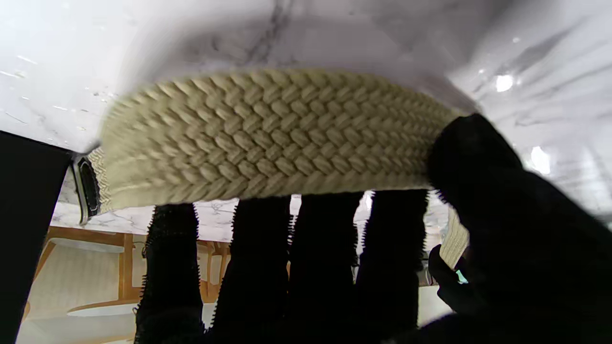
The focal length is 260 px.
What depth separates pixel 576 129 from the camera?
14.9 centimetres

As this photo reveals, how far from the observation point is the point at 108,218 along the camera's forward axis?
0.330m

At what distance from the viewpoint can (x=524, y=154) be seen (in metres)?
0.178

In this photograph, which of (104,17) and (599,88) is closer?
(104,17)

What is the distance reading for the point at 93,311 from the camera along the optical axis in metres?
0.468

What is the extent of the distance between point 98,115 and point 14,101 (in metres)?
0.032

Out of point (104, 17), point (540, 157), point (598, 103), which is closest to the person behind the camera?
point (104, 17)

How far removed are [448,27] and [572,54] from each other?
0.056 meters

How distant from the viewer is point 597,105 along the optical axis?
0.127 meters

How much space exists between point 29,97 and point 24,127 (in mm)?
34

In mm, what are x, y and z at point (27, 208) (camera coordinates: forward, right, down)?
(138, -147, 18)

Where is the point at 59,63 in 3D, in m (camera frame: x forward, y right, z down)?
(0.096, -0.089, -0.042)

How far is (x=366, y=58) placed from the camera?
98 millimetres

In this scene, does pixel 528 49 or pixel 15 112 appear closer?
pixel 528 49

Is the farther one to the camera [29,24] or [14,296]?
[14,296]

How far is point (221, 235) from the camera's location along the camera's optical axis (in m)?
0.476

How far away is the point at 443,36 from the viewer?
8.9cm

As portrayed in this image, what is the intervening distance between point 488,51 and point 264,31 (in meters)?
0.082

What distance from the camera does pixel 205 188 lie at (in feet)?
0.208

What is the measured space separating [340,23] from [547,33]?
0.073 metres

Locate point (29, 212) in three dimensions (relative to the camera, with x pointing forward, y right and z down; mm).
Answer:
(138, -146, 20)

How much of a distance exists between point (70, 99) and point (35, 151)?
0.060 metres

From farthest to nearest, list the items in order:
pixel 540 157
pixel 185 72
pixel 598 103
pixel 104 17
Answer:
pixel 540 157, pixel 598 103, pixel 185 72, pixel 104 17
